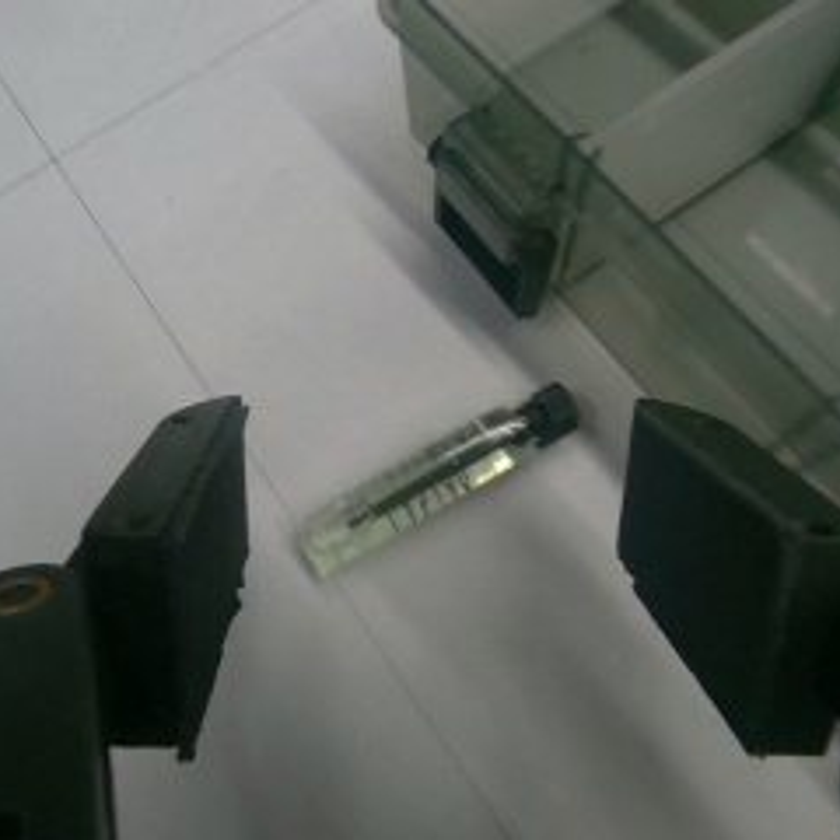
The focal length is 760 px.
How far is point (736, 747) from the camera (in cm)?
11.5
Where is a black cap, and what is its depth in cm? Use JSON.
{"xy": [551, 411], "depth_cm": 12.8}
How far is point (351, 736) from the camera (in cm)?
12.2
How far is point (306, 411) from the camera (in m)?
0.141
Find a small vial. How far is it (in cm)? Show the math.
Location: (488, 446)
Edges: (305, 552), (572, 400)
Apparent size = √((572 - 305)² + (552 - 400)²) = 307 px
Actual size ≈ 5.3 cm
Distance from the camera = focal length · actual size / apparent size = 760 · 5.3 / 307 = 13.1 cm
